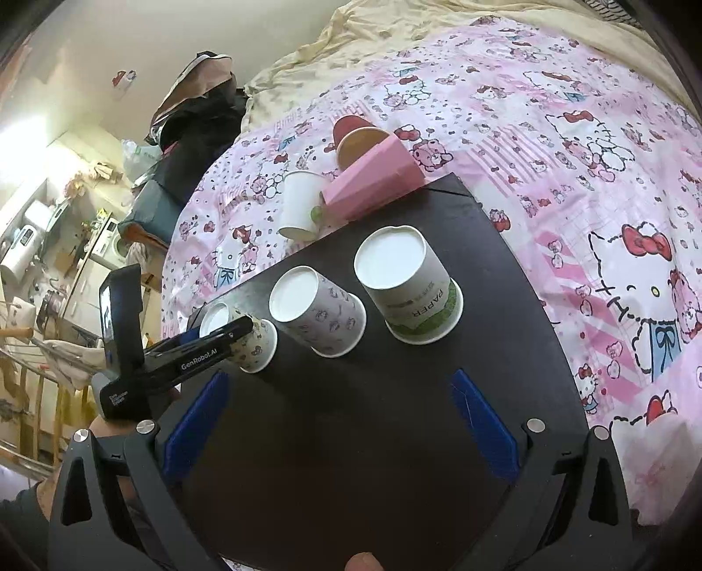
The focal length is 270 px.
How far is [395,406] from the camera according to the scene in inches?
8.14

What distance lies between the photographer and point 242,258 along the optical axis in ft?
1.442

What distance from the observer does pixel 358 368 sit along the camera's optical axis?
24.2cm

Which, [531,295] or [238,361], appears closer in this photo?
[531,295]

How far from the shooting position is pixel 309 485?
0.671ft

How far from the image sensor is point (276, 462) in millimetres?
233

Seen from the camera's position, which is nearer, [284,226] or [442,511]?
[442,511]

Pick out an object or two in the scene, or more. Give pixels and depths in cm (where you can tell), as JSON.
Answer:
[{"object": "green band", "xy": [423, 324]}, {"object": "dark desk", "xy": [386, 421], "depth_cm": 20.4}, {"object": "pink cartoon bedspread", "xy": [571, 146]}, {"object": "paper cup", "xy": [250, 341], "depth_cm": 27.8}]

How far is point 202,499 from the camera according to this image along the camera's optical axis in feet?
0.812

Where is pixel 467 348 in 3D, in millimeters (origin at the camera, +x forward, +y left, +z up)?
(197, -103, -46)

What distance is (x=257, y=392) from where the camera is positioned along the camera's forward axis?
0.952 ft

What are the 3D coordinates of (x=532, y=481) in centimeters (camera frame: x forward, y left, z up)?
(4.0, -4.7, -4.6)

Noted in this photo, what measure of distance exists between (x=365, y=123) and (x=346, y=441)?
397 mm

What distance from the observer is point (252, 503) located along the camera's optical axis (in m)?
0.219

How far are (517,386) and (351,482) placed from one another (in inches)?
6.13

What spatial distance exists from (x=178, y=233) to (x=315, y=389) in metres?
0.524

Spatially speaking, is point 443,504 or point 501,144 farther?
point 501,144

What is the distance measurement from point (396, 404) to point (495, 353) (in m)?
0.091
